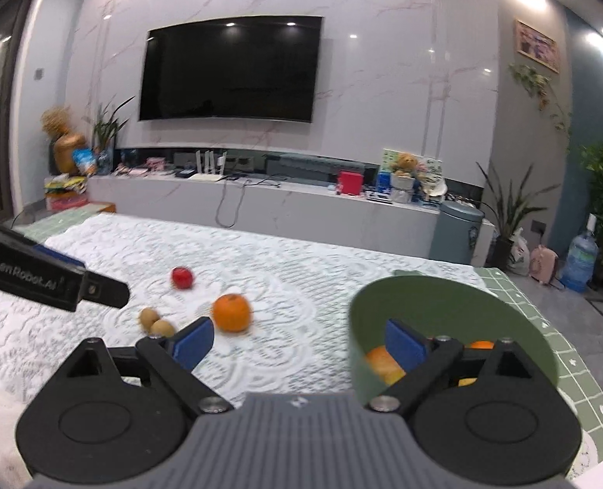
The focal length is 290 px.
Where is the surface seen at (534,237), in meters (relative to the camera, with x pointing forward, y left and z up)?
(1.728, -1.814, 0.071)

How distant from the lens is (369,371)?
0.161 meters

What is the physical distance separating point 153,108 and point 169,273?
177.9cm

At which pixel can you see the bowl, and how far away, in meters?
(440, 301), 0.288 meters

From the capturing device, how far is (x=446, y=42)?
4.472ft

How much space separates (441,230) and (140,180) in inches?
71.79

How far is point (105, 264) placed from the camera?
0.397m

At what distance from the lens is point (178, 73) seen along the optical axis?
1.544m

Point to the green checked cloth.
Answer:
(553, 340)

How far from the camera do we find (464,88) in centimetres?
146.1

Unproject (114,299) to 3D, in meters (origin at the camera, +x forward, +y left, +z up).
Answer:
(0.164, 0.126, -0.036)

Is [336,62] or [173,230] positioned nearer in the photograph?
[173,230]

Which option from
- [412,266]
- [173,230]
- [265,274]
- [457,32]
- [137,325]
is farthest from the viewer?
[457,32]

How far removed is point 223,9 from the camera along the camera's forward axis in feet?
4.673

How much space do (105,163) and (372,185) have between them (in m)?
1.948

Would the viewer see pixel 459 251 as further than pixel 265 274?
Yes

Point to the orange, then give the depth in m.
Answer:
[231,313], 0.290 m

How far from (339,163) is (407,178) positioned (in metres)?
0.440

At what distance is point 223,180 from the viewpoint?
1.686 m

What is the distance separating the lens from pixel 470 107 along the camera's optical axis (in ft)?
4.927
